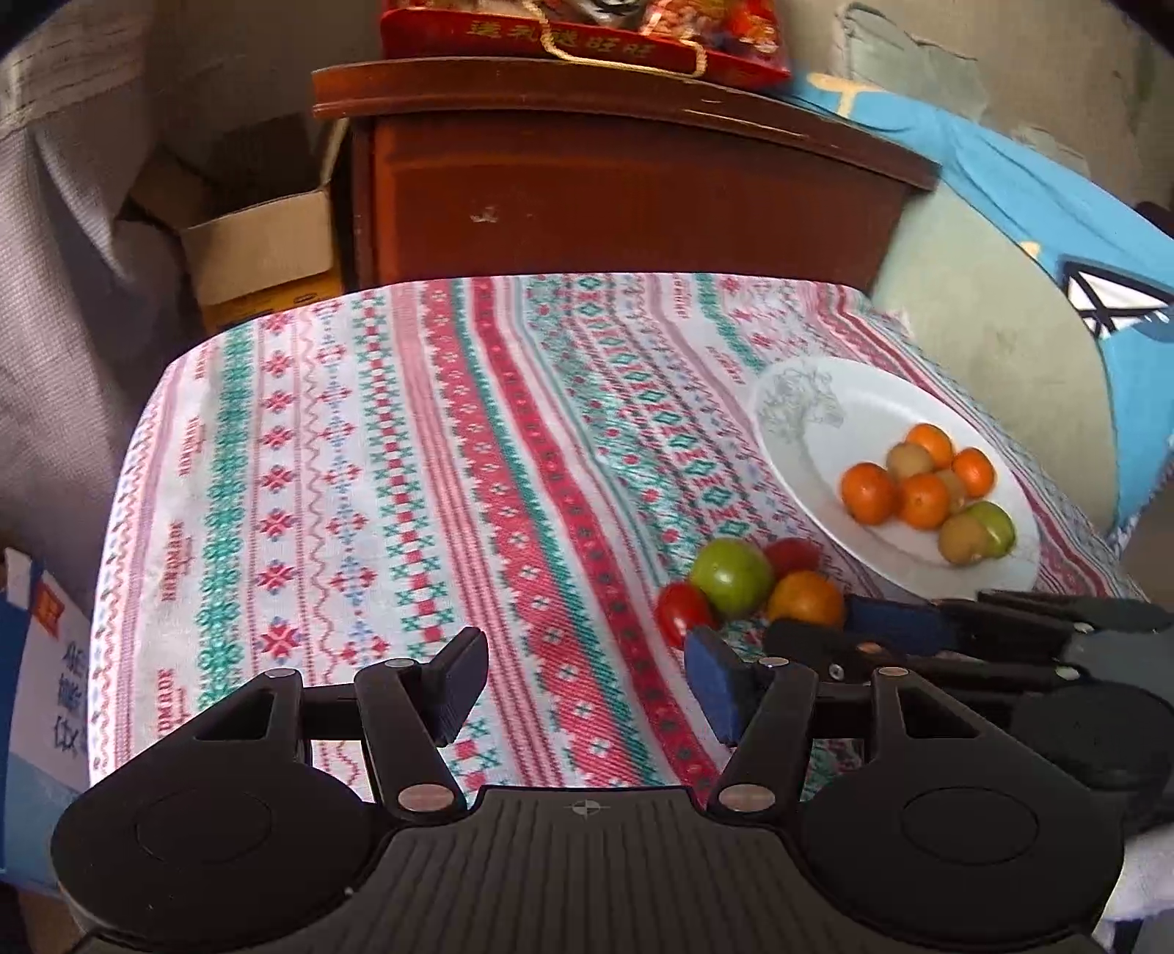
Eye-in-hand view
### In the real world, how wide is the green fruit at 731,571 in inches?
It's about 1.2 inches across.

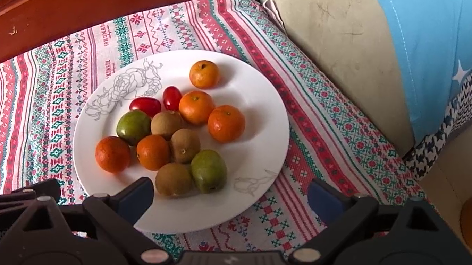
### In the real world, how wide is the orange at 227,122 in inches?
It's about 1.3 inches across.

